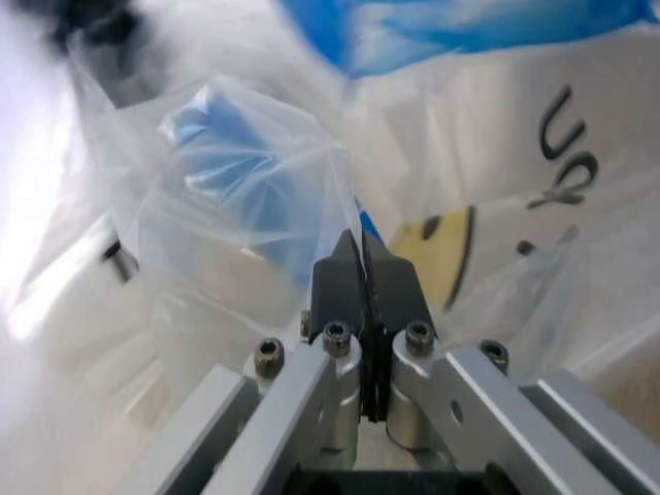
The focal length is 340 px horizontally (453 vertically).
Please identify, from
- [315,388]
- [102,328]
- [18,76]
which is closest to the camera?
[315,388]

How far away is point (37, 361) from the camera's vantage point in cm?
25.5

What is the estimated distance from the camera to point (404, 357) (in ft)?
0.281

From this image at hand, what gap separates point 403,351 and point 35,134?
0.249 meters

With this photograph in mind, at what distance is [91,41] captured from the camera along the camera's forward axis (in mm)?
194

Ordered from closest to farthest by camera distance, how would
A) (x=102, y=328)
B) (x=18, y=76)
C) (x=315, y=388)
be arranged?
(x=315, y=388), (x=18, y=76), (x=102, y=328)

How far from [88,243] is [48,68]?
0.274ft

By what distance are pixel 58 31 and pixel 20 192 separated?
85 mm

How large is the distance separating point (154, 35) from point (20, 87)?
79 millimetres

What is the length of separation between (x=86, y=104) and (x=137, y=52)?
0.041 m

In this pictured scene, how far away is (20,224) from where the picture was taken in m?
0.216

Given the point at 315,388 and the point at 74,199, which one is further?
the point at 74,199

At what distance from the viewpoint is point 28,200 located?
8.44 inches

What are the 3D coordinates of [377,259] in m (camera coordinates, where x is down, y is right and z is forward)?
(0.003, 0.018, 0.118)

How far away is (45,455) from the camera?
0.930 feet

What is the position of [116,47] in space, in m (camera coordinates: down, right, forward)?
(-0.094, -0.132, 0.206)

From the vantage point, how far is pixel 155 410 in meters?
0.305

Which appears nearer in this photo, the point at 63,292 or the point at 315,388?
the point at 315,388

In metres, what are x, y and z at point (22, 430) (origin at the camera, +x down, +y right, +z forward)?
(0.107, -0.243, 0.264)

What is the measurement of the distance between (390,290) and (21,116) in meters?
0.238

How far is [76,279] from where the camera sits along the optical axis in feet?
0.751

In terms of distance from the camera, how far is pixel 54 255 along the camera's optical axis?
0.221 metres

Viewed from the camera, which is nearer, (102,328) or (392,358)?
(392,358)
